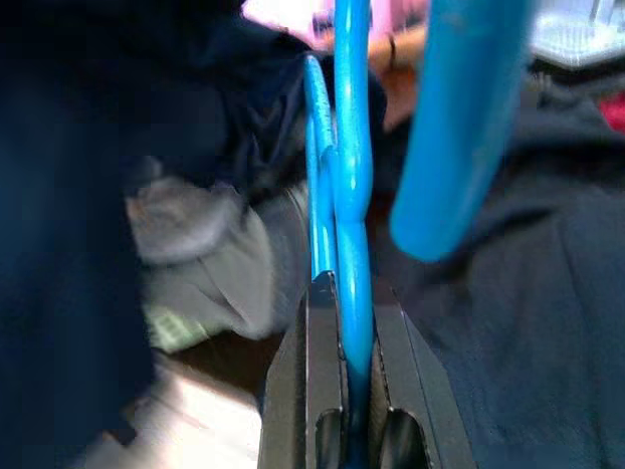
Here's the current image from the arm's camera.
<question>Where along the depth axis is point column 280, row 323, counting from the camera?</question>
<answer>around 9.9 inches</answer>
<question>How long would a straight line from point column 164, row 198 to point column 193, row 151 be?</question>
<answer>around 1.3 inches</answer>
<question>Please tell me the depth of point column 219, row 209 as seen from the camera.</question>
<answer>around 9.2 inches</answer>
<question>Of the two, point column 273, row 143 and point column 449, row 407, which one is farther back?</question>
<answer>point column 273, row 143</answer>
